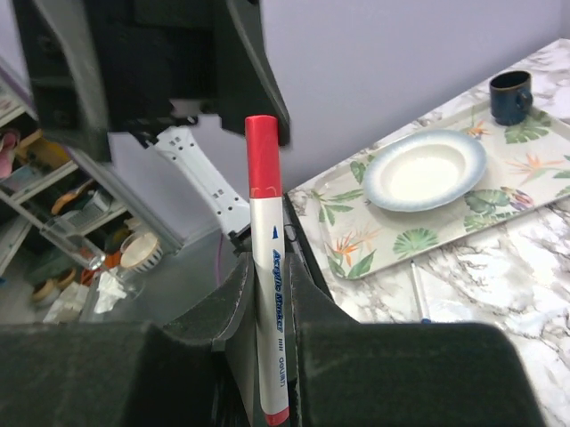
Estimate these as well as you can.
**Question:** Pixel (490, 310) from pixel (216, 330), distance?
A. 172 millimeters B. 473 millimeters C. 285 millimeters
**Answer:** B

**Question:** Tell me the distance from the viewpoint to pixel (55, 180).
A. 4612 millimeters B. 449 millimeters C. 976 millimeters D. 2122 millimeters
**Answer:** D

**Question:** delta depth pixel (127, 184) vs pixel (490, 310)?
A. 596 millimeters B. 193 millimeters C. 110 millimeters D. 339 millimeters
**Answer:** D

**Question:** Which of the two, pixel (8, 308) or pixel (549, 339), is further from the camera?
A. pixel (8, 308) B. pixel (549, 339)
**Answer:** A

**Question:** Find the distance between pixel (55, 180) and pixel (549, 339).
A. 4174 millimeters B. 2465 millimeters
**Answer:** B

